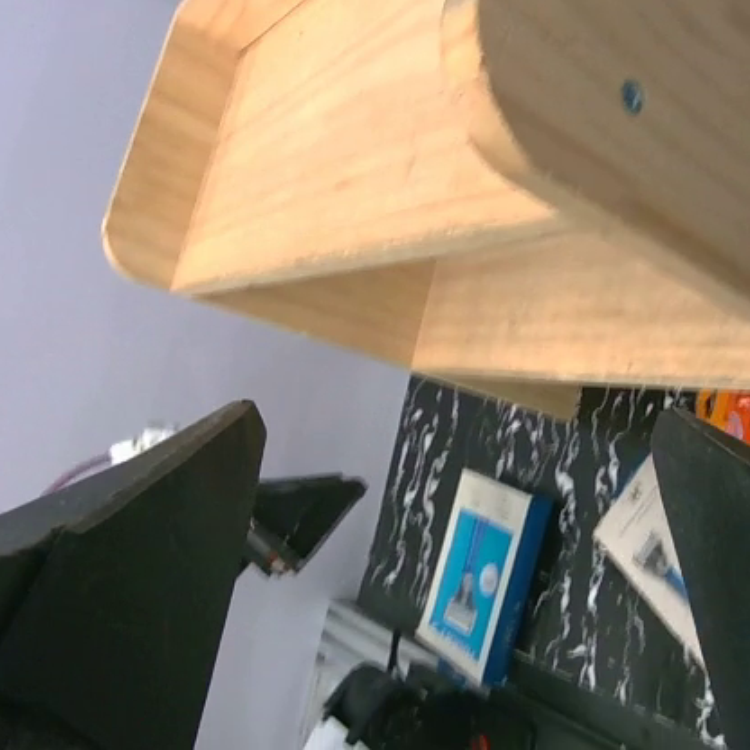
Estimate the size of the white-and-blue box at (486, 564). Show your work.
Physical size ≈ 19.4 cm
Endpoints: (456, 671), (509, 487)
Apparent size = √((509 − 456)² + (671 − 487)²) = 191 px
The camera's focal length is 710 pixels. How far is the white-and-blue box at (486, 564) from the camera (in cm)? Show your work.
Distance from the camera = focal length × physical size / apparent size = 710 × 19.4 / 191 = 72.1 cm
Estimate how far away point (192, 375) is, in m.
0.870
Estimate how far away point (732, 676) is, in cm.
10.3
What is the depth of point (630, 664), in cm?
60.9
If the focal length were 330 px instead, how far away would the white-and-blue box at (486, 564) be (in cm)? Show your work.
Distance from the camera = focal length × physical size / apparent size = 330 × 19.4 / 191 = 33.5 cm
